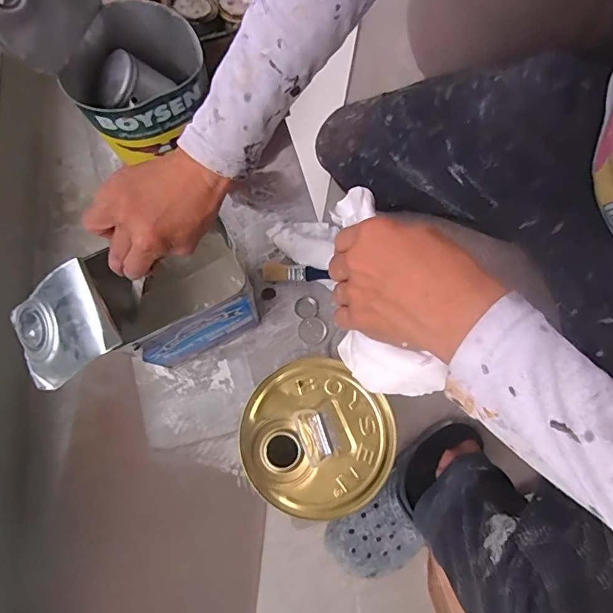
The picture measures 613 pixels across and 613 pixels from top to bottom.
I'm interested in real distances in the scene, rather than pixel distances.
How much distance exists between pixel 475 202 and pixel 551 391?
0.32 meters

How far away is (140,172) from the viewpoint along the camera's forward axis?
0.39 m

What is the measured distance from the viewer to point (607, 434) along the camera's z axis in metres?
0.23

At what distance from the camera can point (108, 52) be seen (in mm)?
623

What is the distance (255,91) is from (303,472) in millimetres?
359

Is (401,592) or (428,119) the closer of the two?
(428,119)

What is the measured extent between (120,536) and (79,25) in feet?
2.22

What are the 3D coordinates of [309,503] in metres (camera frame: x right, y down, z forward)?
(0.003, 0.201, 0.474)

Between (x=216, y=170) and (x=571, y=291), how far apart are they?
32.9 centimetres

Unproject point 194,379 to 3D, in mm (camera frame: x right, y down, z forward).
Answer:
(-165, 108, 688)

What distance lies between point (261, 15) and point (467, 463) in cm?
49.6

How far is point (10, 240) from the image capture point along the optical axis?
645 millimetres

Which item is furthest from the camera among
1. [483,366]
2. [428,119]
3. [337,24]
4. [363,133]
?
[363,133]

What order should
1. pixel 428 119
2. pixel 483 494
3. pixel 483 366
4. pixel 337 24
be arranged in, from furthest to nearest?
pixel 428 119, pixel 483 494, pixel 337 24, pixel 483 366

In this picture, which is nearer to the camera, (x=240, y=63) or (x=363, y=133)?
(x=240, y=63)

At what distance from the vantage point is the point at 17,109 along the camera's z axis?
67.2 cm

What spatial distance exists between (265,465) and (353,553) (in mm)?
227

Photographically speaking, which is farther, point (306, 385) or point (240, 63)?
point (306, 385)

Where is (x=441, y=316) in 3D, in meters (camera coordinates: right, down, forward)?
(0.079, 0.006, 0.274)

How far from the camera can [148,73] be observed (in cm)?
62.3

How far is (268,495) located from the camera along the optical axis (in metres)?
0.47

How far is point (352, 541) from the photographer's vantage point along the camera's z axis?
608 mm

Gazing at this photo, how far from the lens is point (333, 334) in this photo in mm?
686
